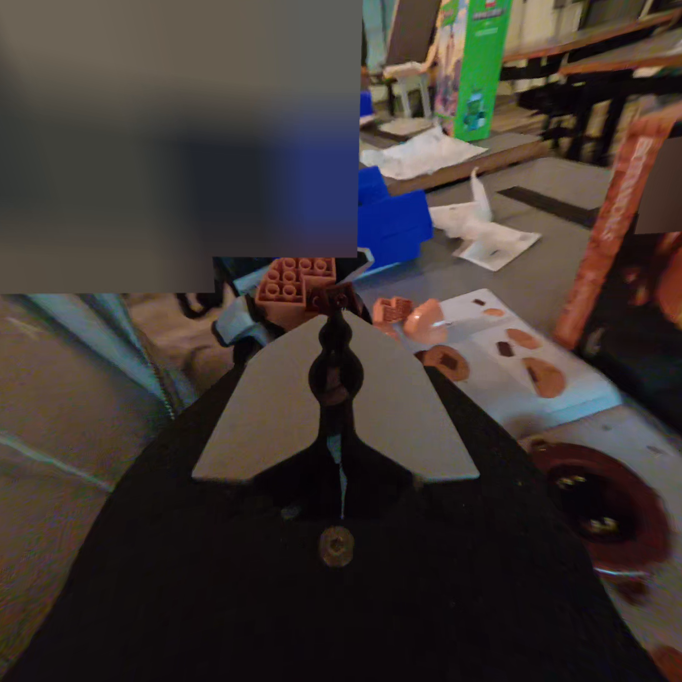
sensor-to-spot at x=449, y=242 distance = 49.9 cm
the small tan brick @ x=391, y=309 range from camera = 36.5 cm
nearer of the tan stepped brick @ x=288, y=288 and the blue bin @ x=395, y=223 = the tan stepped brick
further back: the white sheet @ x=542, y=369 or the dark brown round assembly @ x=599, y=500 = the white sheet
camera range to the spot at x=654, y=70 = 151.7 cm
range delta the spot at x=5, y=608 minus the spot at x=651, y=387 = -12.3 cm
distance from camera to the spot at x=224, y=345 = 16.4 cm
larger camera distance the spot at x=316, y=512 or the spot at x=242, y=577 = the spot at x=316, y=512
